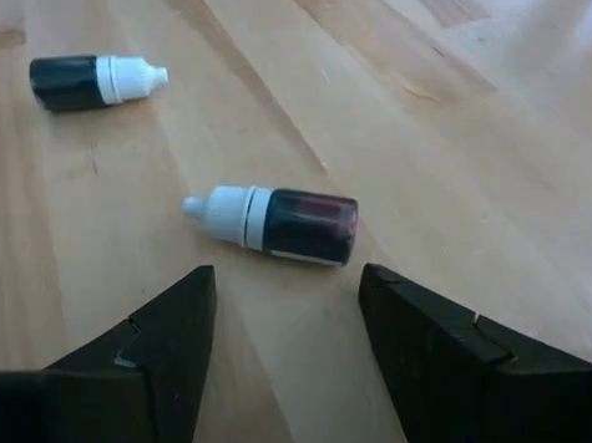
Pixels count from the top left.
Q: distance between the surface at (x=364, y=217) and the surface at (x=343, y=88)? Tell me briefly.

approx 5.7 cm

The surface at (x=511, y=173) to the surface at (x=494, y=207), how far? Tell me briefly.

1.6 cm

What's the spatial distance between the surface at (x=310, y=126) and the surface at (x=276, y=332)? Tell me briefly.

~7.4 cm

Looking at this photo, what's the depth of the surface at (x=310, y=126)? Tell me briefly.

14.4 cm from the camera.

